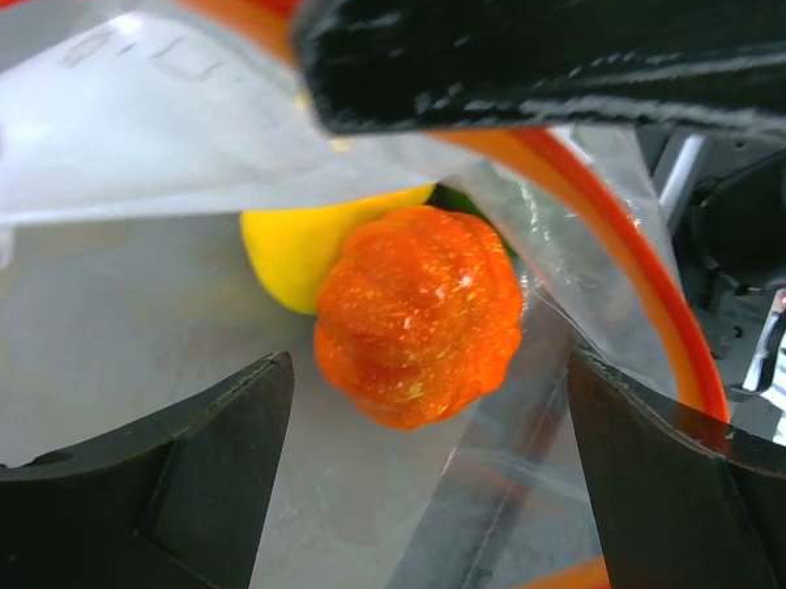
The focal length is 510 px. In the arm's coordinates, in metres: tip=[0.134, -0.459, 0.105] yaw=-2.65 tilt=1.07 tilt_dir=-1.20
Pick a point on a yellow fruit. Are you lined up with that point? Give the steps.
Yellow fruit: at (294, 244)
Where the gripper would land if lowered straight down: (415, 367)
Error right in the picture ≈ -0.042 m
Error up in the picture ≈ 0.049 m
Picture right, in the arm's axes = (cos(yaw), sin(yaw)) = (cos(-2.65), sin(-2.65)) = (-0.882, -0.472)
Picture up, in the arm's axes = (-sin(yaw), cos(yaw)) = (0.472, -0.882)
Move = error right × picture right + error up × picture up = -0.042 × (-0.882, -0.472) + 0.049 × (0.472, -0.882) = (0.060, -0.023) m
Goal = tip + move = (0.134, -0.459) + (0.060, -0.023) = (0.194, -0.482) m
Distance to move = √(0.060² + (-0.023)²) = 0.064 m
Lined up (within 0.02 m)? 0.064 ≥ 0.02, so no
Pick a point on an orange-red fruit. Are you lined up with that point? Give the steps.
Orange-red fruit: at (419, 303)
Where the gripper would land if lowered straight down: (415, 367)
Error right in the picture ≈ 0.001 m
Error up in the picture ≈ 0.021 m
Picture right, in the arm's axes = (cos(yaw), sin(yaw)) = (cos(-2.65), sin(-2.65)) = (-0.882, -0.472)
Picture up, in the arm's axes = (-sin(yaw), cos(yaw)) = (0.472, -0.882)
Move = error right × picture right + error up × picture up = 0.001 × (-0.882, -0.472) + 0.021 × (0.472, -0.882) = (0.009, -0.019) m
Goal = tip + move = (0.134, -0.459) + (0.009, -0.019) = (0.143, -0.478) m
Distance to move = √(0.009² + (-0.019)²) = 0.021 m
Lined up (within 0.02 m)? 0.021 ≥ 0.02, so no
